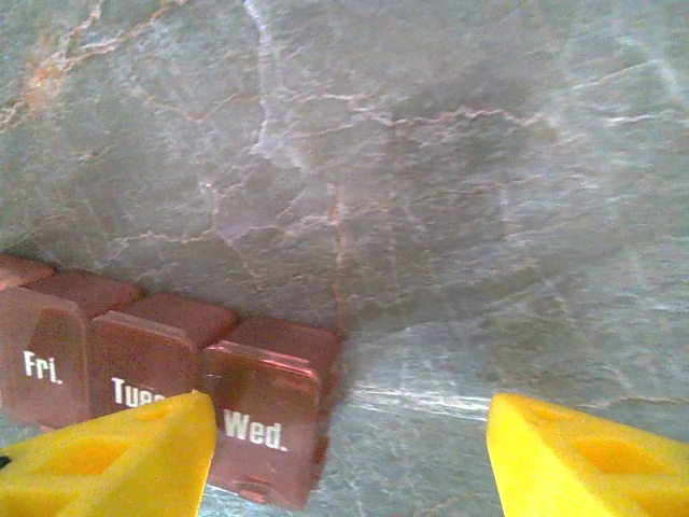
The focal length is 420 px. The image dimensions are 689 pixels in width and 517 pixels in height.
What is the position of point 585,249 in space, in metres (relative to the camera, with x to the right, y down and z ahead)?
(0.051, -0.001, 0.090)

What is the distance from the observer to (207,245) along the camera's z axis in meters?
0.11

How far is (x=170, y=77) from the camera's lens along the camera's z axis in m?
0.10

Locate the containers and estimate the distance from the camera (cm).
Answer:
(259, 400), 9.1 cm

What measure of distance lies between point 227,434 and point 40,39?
0.11 metres

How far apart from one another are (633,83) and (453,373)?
7.3 cm

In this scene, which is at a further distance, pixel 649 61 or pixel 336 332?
pixel 336 332

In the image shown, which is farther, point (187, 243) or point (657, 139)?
point (187, 243)

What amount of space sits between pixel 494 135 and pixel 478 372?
0.183ft

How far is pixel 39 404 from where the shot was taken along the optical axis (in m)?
0.11

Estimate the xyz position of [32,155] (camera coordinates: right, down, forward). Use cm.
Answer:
(-8.8, -2.8, 11.6)

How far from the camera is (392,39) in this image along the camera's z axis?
0.09 metres

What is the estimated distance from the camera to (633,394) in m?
0.10

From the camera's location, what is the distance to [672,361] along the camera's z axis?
0.302ft

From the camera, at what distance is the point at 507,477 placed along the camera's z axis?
0.274ft

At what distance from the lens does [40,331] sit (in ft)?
0.33

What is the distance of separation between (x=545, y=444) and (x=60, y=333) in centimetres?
10.7

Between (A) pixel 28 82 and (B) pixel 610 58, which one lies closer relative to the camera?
(B) pixel 610 58
